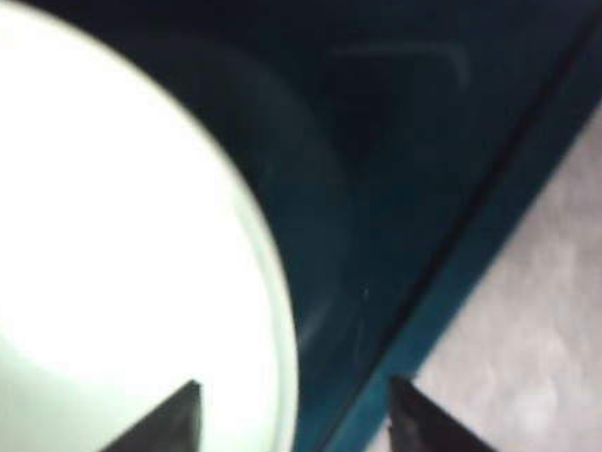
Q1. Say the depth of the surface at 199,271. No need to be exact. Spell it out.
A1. One hundred fifty-two millimetres.

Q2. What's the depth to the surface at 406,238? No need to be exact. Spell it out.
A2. One hundred fifty-five millimetres.

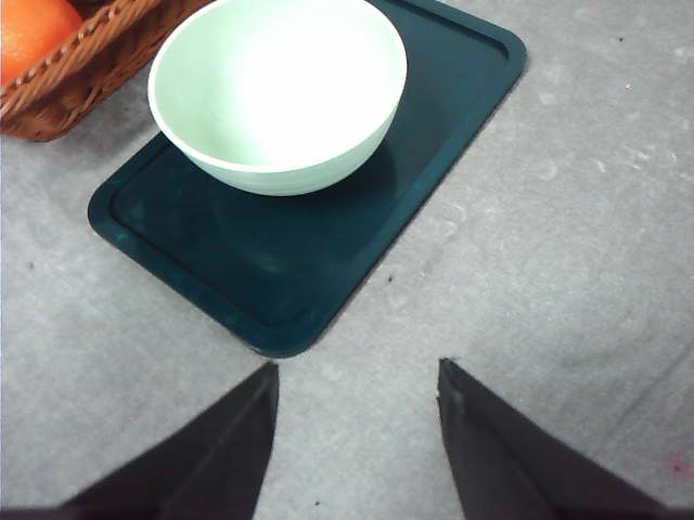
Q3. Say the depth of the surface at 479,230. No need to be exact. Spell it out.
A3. Two hundred eighty millimetres.

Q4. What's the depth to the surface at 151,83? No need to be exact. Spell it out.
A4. Two hundred fifty-one millimetres.

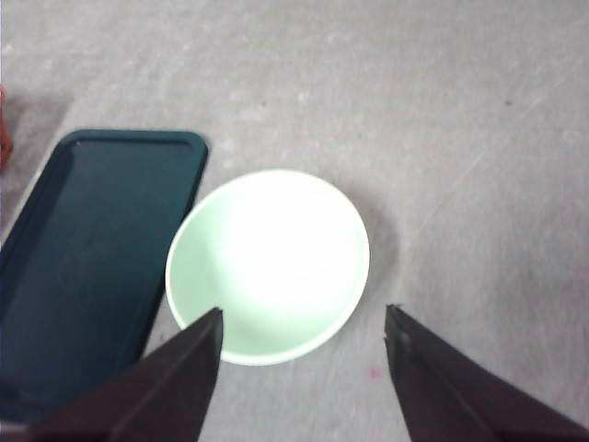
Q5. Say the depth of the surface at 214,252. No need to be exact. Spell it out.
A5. Three hundred thirty-one millimetres.

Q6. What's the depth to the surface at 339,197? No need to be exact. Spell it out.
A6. Two hundred eighty-eight millimetres.

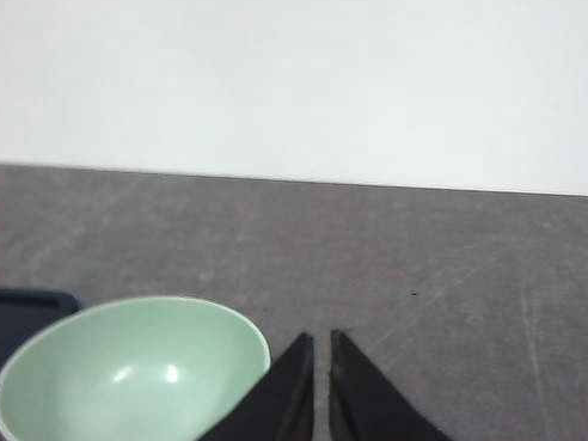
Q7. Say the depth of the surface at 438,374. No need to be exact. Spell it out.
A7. Three hundred seventy-five millimetres.

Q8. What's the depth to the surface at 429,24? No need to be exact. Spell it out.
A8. Six hundred fifty-three millimetres.

